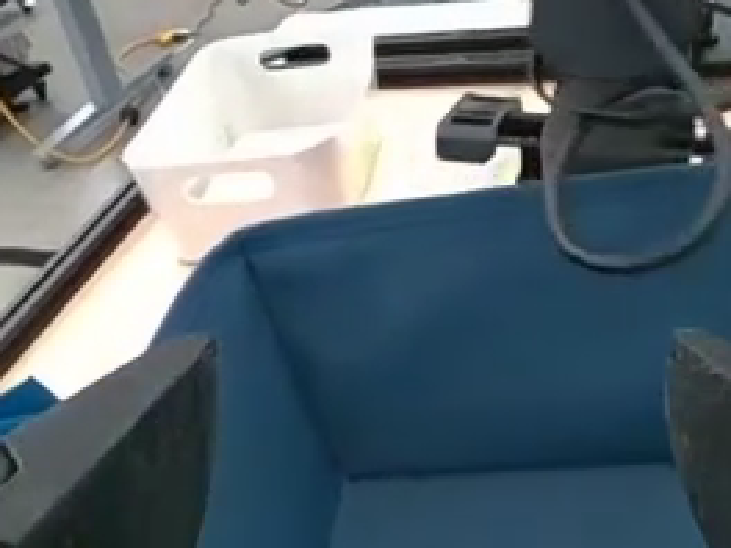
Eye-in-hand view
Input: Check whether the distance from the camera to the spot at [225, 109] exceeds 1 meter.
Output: nope
